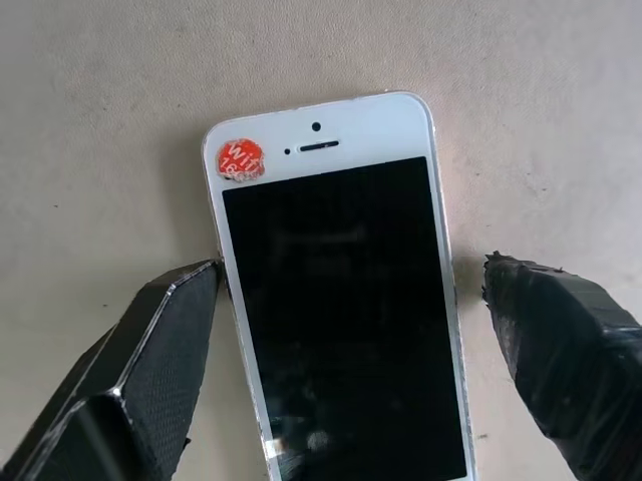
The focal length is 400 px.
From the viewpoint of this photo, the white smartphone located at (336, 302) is 101 mm away.
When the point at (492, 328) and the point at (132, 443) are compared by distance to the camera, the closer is the point at (132, 443).
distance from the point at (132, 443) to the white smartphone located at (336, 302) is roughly 55 mm
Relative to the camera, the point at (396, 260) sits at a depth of 100 mm.
